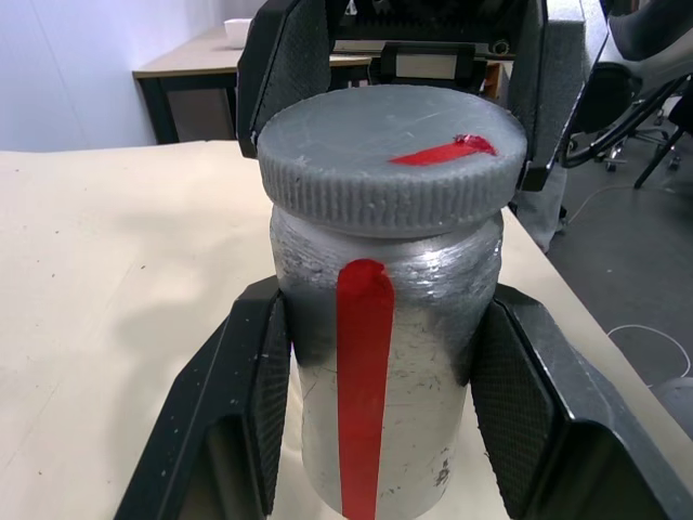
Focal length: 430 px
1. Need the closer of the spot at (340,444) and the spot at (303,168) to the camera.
spot at (303,168)
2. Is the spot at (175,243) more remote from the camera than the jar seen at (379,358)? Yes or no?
Yes.
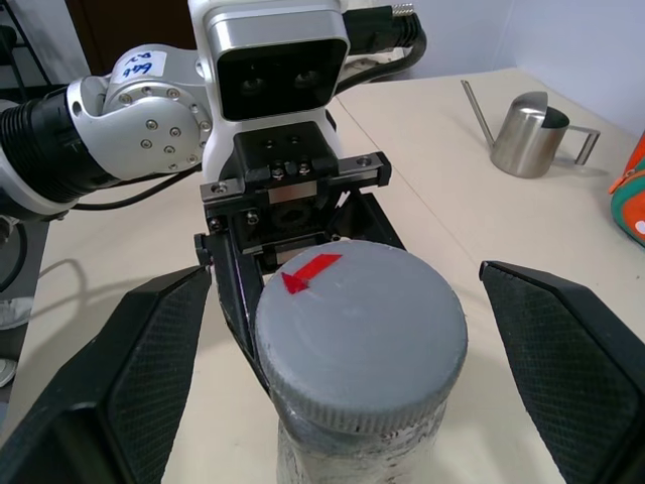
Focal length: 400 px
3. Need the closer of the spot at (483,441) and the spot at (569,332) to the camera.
spot at (569,332)
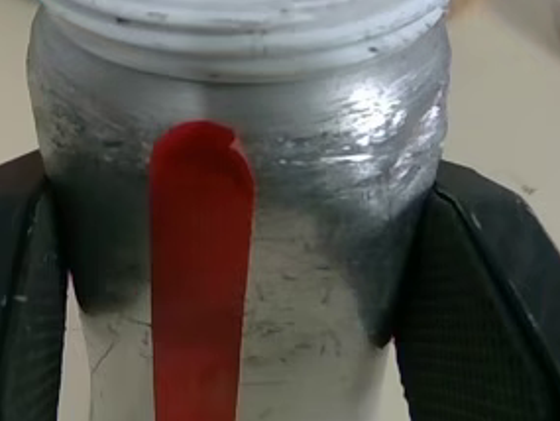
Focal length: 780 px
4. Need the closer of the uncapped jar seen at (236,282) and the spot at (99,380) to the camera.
uncapped jar seen at (236,282)
